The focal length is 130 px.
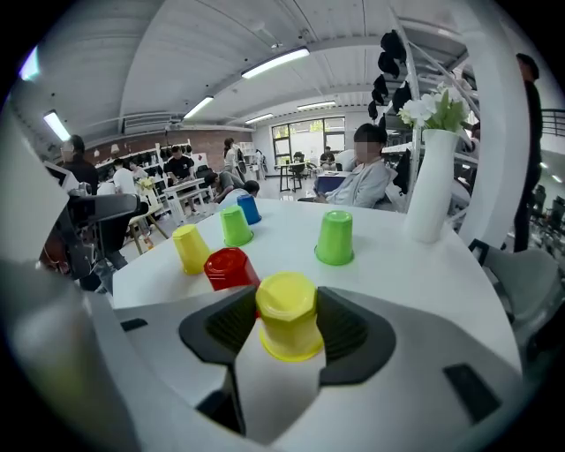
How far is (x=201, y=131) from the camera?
144.45 inches

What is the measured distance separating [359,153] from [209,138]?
5289mm

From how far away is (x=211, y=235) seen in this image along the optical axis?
13.39 inches

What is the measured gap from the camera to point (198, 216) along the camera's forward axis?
2.638 meters

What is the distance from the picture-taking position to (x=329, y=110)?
4.138 metres

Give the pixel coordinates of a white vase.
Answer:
(433,189)

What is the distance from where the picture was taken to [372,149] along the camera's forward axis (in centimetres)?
69.5

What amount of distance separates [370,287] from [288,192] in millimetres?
3563

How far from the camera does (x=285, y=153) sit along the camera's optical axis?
530.5cm

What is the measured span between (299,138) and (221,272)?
604.0 centimetres

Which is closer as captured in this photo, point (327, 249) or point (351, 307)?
point (351, 307)

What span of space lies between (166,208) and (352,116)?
6832 millimetres

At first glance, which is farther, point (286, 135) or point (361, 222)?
point (286, 135)

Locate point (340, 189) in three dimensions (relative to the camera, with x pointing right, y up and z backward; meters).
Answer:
(0.423, 0.262, -0.996)

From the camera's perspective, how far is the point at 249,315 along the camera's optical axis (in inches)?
3.75

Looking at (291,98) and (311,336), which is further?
(291,98)

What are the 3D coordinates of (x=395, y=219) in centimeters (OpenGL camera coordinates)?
(31.1, 0.9, -32.1)

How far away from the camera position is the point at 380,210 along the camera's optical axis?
14.92 inches
